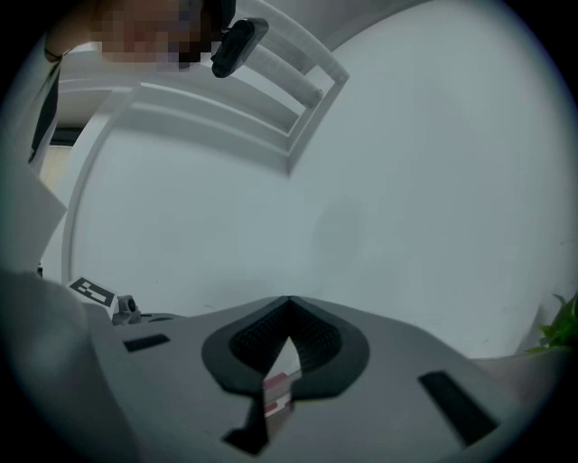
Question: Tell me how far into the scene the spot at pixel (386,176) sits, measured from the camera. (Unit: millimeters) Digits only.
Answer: 349

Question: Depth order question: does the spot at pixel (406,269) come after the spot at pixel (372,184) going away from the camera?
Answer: no

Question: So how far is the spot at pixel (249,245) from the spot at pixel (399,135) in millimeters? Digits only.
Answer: 685

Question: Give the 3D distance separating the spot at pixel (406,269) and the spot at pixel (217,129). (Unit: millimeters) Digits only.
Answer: 918

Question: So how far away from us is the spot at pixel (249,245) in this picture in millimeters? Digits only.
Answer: 564

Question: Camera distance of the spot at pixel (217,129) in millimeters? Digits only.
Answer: 524

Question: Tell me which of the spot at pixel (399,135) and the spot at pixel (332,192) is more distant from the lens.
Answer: spot at pixel (332,192)

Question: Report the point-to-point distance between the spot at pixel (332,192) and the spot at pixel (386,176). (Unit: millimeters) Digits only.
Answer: 202

